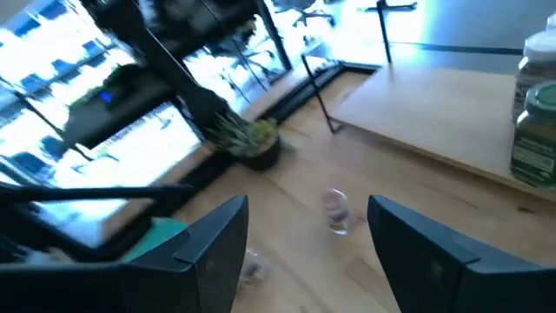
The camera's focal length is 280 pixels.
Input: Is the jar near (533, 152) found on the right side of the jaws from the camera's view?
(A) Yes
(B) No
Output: A
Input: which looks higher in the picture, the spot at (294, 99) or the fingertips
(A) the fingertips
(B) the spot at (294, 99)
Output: B
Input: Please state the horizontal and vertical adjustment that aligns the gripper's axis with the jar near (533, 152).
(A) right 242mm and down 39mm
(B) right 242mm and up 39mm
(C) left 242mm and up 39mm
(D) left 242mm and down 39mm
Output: A
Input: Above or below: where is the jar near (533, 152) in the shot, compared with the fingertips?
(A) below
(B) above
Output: B
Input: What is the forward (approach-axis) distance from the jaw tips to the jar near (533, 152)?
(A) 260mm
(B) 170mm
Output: B
